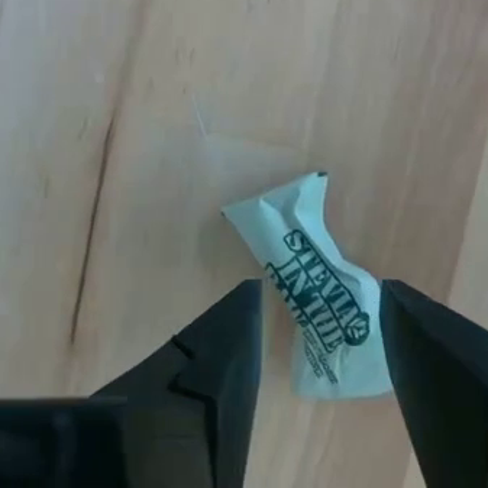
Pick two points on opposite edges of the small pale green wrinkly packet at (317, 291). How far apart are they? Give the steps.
Actual span ≈ 5.5 cm
Opposite edges: (276, 189), (360, 395)
Span in the image = √((360 - 276)² + (395 - 189)²) = 222 px
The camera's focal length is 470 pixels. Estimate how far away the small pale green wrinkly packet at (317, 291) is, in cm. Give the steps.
Distance = focal length · actual span / span in the image = 470 · 5.5 / 222 = 11.6 cm
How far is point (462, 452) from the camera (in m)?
0.07
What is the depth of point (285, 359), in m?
0.12
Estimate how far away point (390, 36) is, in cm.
11.6
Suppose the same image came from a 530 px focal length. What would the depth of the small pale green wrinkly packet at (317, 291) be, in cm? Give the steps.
Distance = focal length · actual span / span in the image = 530 · 5.5 / 222 = 13.1 cm
